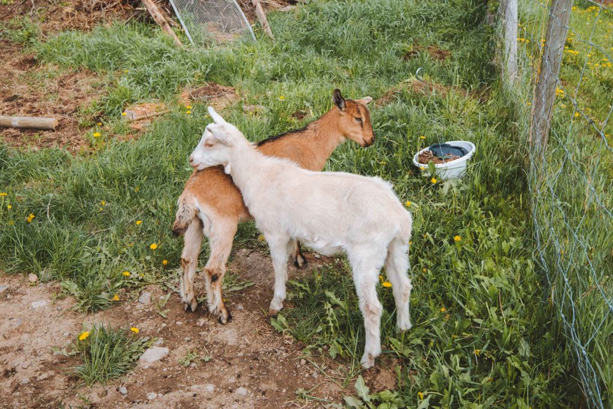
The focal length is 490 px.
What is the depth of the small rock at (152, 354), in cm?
321.5
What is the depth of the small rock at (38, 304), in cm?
359.8
